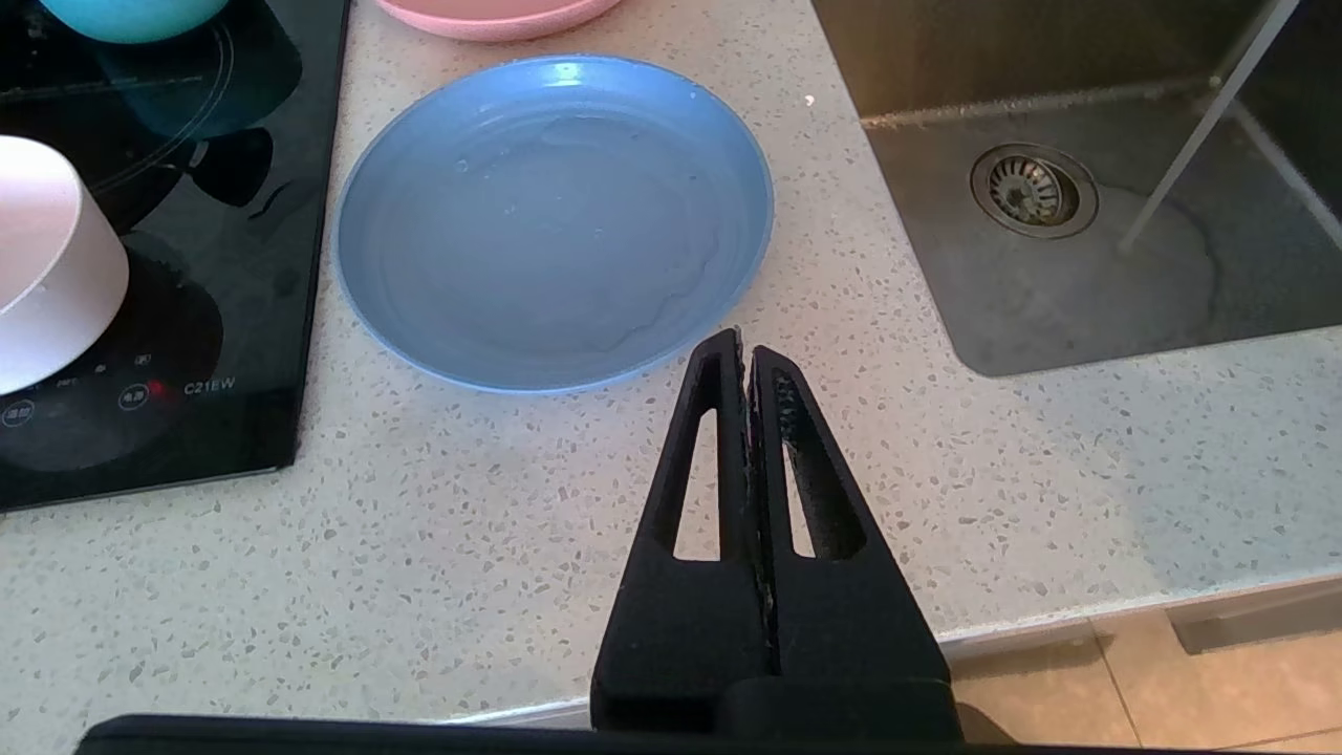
**Question:** Turned upside down by a half turn, would the image show the round drain in its left half?
**Answer:** Yes

**Question:** Nudging the round drain so it sits further from the image's vertical centre line means moving it which way, right or left?
**Answer:** Right

